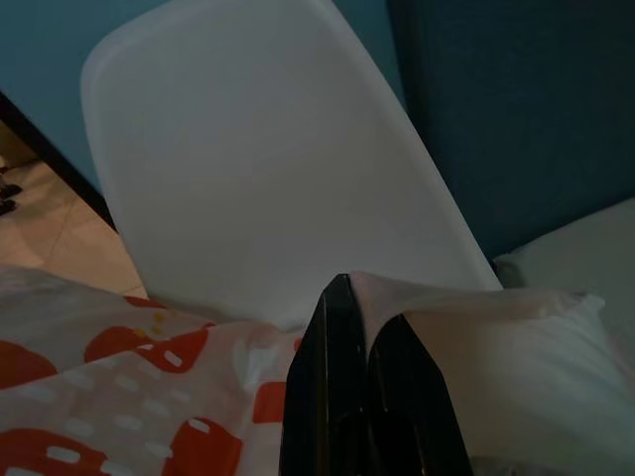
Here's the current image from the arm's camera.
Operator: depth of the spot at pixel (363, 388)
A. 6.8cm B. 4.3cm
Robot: A.
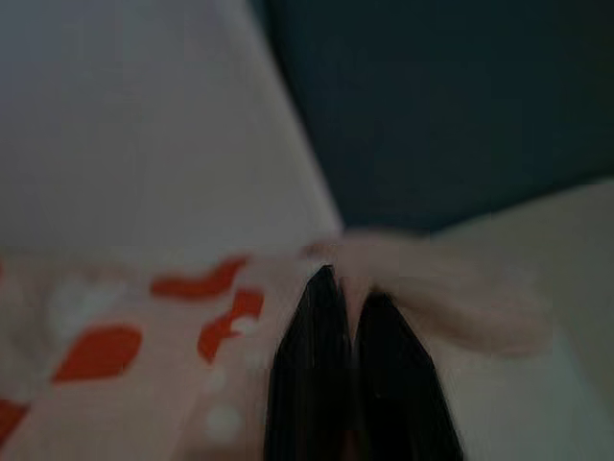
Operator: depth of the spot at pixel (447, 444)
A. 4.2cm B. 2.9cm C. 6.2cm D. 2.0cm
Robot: C.
